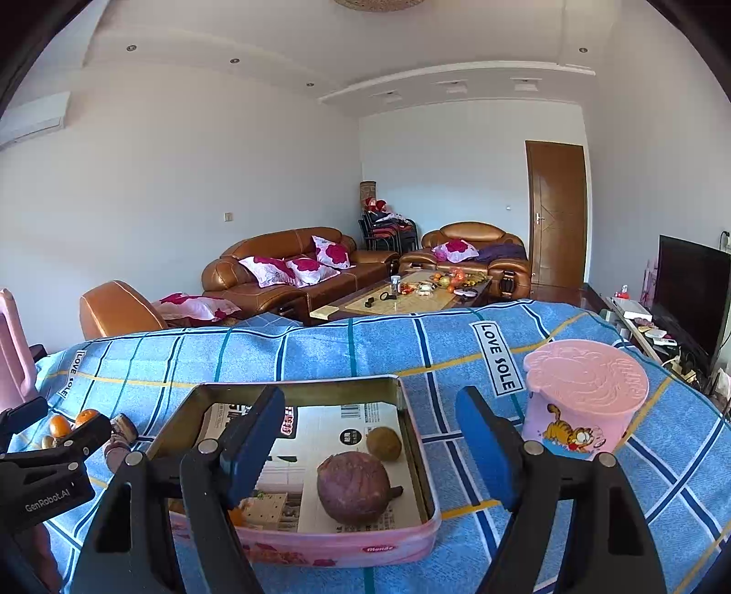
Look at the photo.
Input: Depth-wise, which is further back, the round purple-brown fruit seen at (352, 486) or the point at (555, 141)?
Output: The point at (555, 141) lies farther out.
Input: From this vantage point, how far off is the point at (172, 184) in m?
Output: Close to 1.80 m.
Input: From the camera, how far is the point at (406, 179) in m?
Output: Close to 3.93 m.
Input: Tell which is farther away: the point at (437, 183) or the point at (528, 282).
Output: The point at (437, 183) is more distant.
Input: Find the depth of the point at (542, 133). (Unit: m)
Output: It's about 2.76 m away.
Input: Estimate how far the point at (555, 141) lies from the round purple-brown fruit seen at (352, 486) in the physical scene. (Unit: m)
Output: Approximately 4.46 m.
